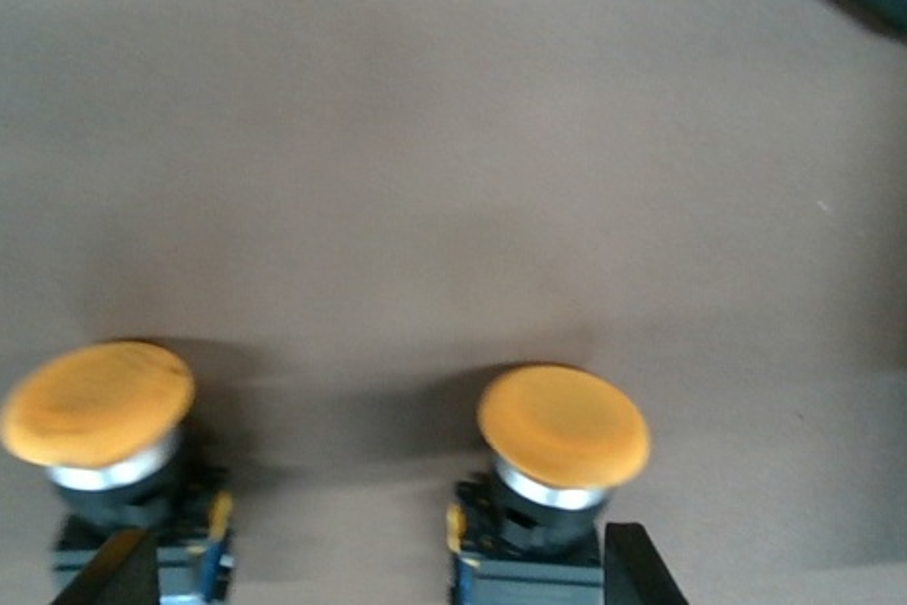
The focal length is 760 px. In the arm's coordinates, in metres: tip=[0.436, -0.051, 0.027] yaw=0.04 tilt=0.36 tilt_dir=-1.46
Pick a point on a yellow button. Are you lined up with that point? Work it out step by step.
Yellow button: at (554, 422)
Spot straight below the gripper: (389, 431)
Error right in the image ≈ 0.040 m
Error up in the image ≈ 0.017 m
Image right, in the arm's axes = (cos(yaw), sin(yaw)) = (cos(0.04), sin(0.04)) = (0.999, 0.040)
Image up, in the arm's axes = (-sin(yaw), cos(yaw)) = (-0.040, 0.999)
Move = error right × image right + error up × image up = 0.040 × (0.999, 0.040) + 0.017 × (-0.040, 0.999) = (0.039, 0.019) m
Target = tip + move = (0.436, -0.051) + (0.039, 0.019) = (0.475, -0.032) m
Length of the move = √(0.039² + 0.019²) = 0.043 m
Lined up (within 0.02 m)? 0.043 ≥ 0.02, so no
